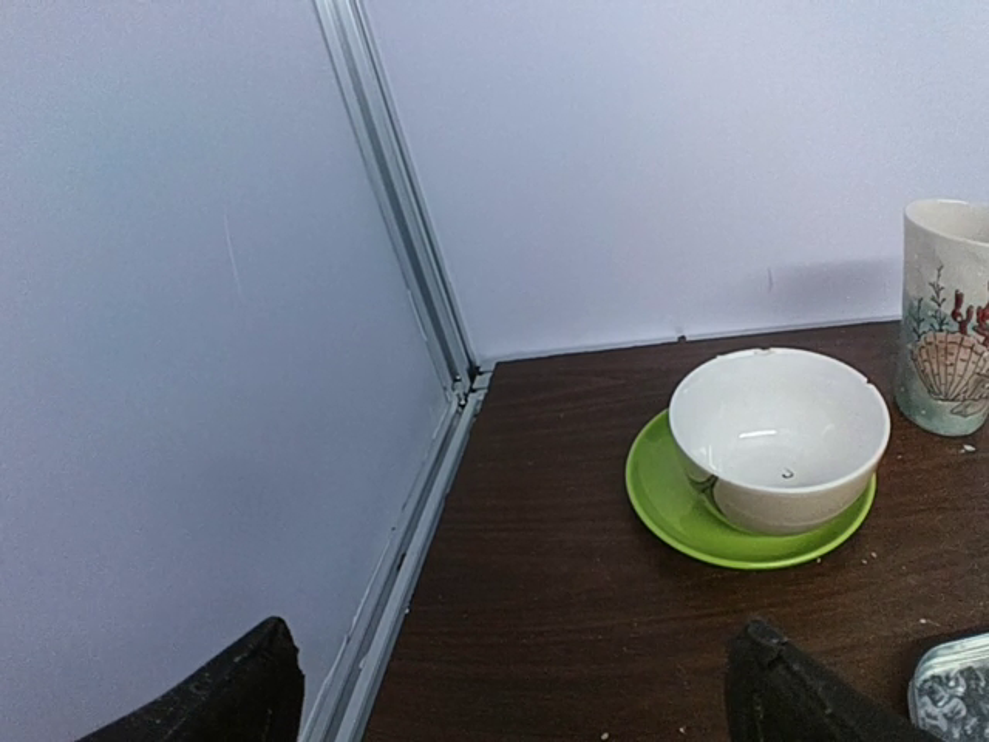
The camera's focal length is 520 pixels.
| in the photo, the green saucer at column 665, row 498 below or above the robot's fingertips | above |
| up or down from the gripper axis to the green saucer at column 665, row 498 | down |
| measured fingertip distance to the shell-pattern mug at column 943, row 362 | 312 millimeters |
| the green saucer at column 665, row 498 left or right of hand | right |
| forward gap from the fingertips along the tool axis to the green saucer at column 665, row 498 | 169 millimeters |
